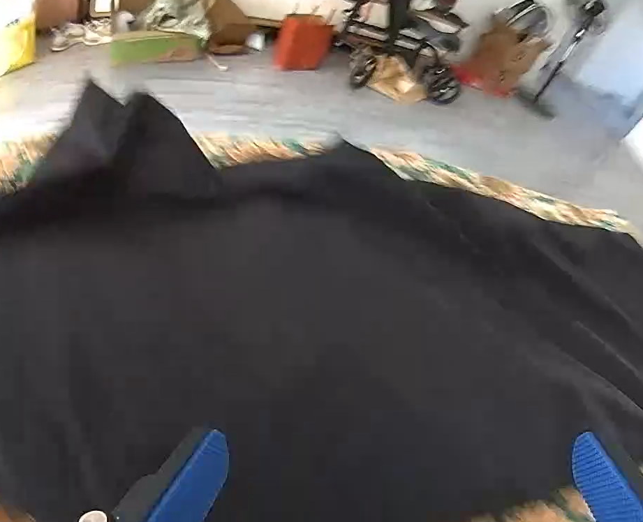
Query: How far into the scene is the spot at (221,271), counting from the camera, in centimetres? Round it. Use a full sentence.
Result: The z-distance from the camera to the spot at (221,271) is 31 cm.
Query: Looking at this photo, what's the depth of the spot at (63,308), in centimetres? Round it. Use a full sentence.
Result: Along the camera's viewing axis, the spot at (63,308) is 26 cm out.
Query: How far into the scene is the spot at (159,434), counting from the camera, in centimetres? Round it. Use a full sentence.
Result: The estimated depth of the spot at (159,434) from the camera is 23 cm.
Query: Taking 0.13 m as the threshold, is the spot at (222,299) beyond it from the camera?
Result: yes
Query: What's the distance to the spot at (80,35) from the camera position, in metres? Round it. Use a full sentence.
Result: The camera is separated from the spot at (80,35) by 1.69 m.
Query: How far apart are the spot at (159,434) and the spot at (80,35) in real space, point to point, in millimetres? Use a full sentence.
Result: The direct distance between the spot at (159,434) and the spot at (80,35) works out to 2226 mm.
